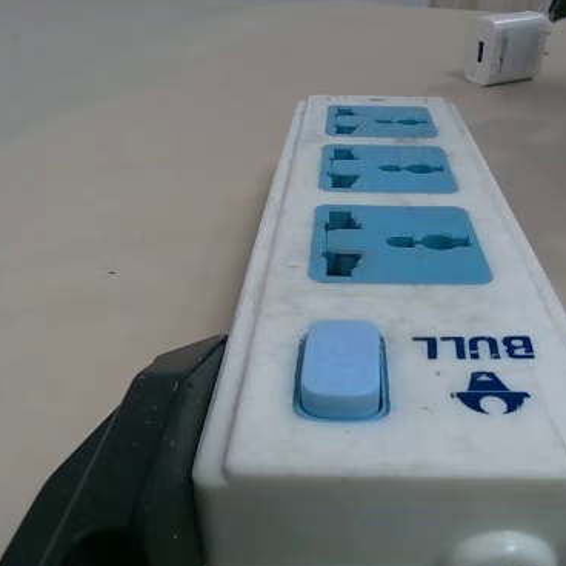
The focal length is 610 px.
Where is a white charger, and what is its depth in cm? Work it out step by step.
Location: (509, 48)
Edge pixels: (468, 48), (543, 48)
Span in pixels = 543 - 468 = 75 px
Actual span ≈ 4.7 cm
Distance = focal length * actual span / span in pixels = 610 * 4.7 / 75 = 38.2 cm
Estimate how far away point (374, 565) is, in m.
0.08
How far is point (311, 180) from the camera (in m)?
0.15
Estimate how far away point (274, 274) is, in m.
0.11
